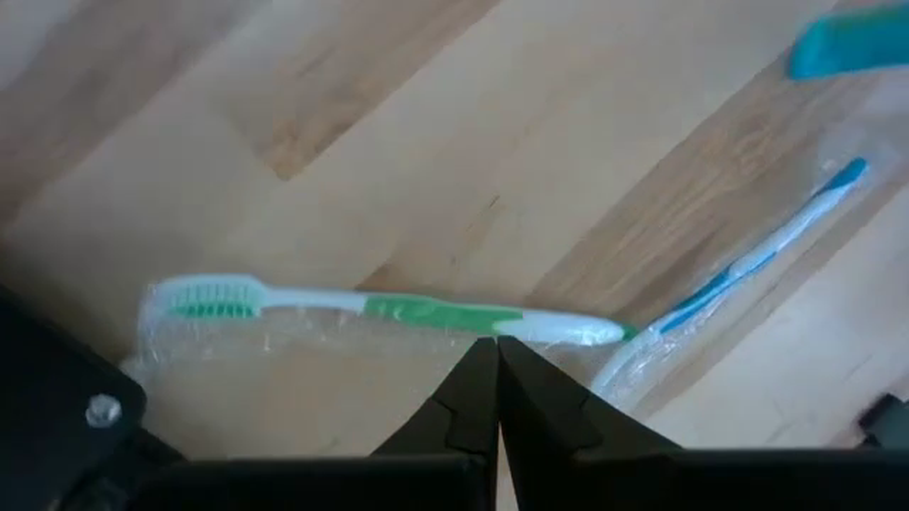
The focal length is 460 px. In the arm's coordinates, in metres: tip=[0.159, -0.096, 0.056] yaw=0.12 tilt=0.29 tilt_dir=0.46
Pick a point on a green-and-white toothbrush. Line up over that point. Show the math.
Green-and-white toothbrush: at (384, 307)
Where the gripper would land: (435, 265)
Gap right in the picture ≈ -0.020 m
Gap up in the picture ≈ -0.015 m
Picture right, in the arm's axes = (cos(yaw), sin(yaw)) = (cos(0.12), sin(0.12)) = (0.993, 0.120)
Picture up, in the arm's axes = (-sin(yaw), cos(yaw)) = (-0.120, 0.993)
Move = gap right · picture right + gap up · picture up = -0.020 · (0.993, 0.120) + (-0.015) · (-0.120, 0.993) = (-0.018, -0.017) m
Target = tip + move = (0.159, -0.096) + (-0.018, -0.017) = (0.141, -0.113) m
Distance to move = √((-0.018)² + (-0.017)²) = 0.025 m
Already lined up (within 0.02 m)? 0.025 ≥ 0.02, so no
